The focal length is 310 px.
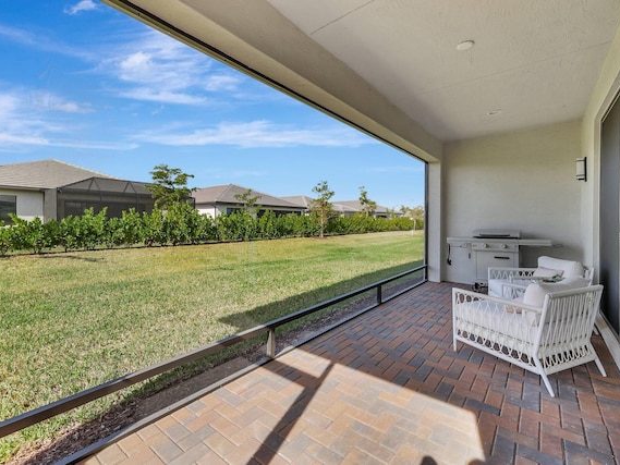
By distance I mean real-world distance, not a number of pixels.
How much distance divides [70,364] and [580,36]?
497cm

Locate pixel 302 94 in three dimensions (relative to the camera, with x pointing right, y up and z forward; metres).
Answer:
(-0.07, 1.35, 2.99)

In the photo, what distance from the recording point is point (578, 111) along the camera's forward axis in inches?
178

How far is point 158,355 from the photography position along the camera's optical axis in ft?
9.11

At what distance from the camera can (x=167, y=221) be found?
257 centimetres

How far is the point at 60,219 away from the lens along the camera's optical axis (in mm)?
1923

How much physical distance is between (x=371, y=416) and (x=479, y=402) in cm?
81

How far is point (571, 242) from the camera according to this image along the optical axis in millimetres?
5044

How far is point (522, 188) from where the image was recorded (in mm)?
5446

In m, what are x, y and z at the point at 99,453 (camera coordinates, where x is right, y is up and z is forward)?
(-1.16, -1.22, 1.68)

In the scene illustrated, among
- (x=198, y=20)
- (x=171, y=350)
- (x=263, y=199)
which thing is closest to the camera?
(x=198, y=20)

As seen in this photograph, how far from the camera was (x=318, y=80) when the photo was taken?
9.15ft

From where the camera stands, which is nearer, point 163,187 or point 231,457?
point 231,457

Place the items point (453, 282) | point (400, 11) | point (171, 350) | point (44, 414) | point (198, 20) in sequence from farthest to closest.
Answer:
point (453, 282) > point (171, 350) > point (400, 11) > point (198, 20) > point (44, 414)

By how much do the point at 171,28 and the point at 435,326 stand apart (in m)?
3.82

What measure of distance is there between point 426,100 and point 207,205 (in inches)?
126

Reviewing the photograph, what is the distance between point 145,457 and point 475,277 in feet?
18.7

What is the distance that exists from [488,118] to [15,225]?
568 cm

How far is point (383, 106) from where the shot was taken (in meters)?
3.95

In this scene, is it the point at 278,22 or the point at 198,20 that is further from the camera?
the point at 278,22

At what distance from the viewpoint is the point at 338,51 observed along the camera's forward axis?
2877 mm

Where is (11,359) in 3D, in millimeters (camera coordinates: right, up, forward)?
(-1945, -831, 1987)

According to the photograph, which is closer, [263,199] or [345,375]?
[345,375]
